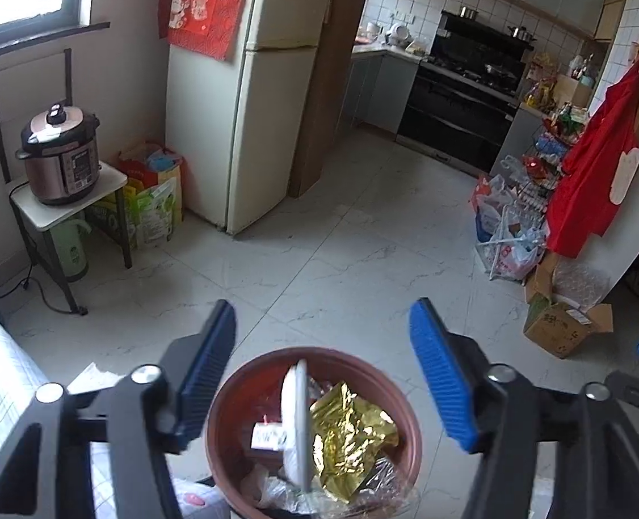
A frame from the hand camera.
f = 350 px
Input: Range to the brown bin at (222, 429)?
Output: 36.4 cm
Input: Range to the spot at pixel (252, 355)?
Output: 120.1 cm
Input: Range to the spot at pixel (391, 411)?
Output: 43.5 cm
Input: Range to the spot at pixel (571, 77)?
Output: 196.8 cm
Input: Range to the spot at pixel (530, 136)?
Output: 230.2 cm
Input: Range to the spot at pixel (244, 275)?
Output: 146.7 cm
